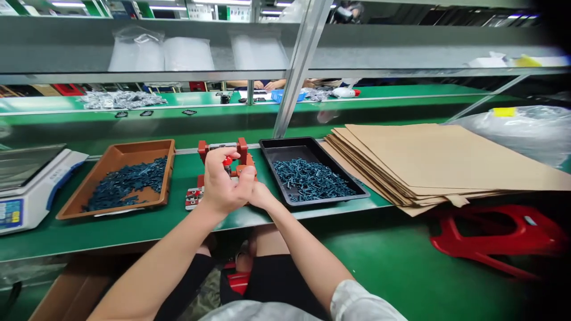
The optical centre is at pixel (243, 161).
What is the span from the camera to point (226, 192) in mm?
196

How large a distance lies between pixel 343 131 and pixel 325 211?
504 millimetres

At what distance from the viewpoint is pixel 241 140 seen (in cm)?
33.3

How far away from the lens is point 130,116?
92.9cm

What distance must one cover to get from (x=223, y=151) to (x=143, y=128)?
88.8cm

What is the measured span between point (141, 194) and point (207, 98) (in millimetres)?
3727

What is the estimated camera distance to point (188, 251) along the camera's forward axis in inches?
9.13

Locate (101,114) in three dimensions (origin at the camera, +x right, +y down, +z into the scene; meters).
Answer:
(-0.993, -0.433, 0.975)

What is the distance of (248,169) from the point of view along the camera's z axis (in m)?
0.204

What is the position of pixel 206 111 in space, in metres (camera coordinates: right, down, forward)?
(-0.274, -0.472, 1.018)

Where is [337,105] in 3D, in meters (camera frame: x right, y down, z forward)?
(0.953, -0.738, 1.416)

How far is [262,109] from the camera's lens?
3.827 ft

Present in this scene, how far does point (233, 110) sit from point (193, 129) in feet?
1.370

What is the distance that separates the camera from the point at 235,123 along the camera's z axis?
1.115m

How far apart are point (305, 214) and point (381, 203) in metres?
0.259

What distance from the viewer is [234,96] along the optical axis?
1.249 metres

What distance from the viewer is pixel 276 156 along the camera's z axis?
72.2 centimetres
